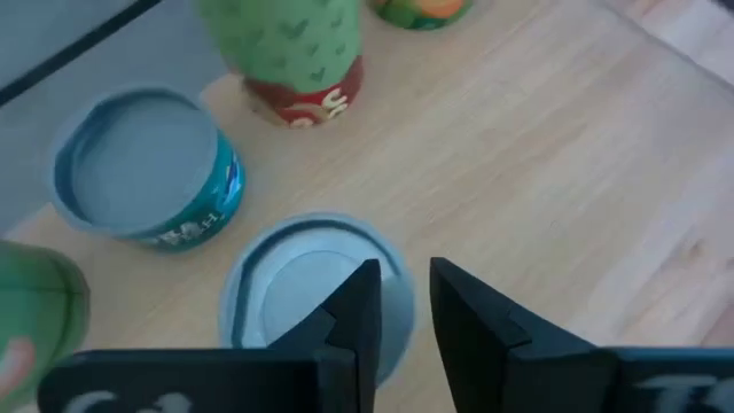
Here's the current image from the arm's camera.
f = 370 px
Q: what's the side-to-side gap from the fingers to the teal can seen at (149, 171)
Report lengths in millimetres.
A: Left by 97 millimetres.
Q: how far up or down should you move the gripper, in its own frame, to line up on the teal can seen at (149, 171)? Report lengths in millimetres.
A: Up by 20 millimetres.
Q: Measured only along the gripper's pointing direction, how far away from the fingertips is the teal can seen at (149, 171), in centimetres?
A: 4.4 centimetres.
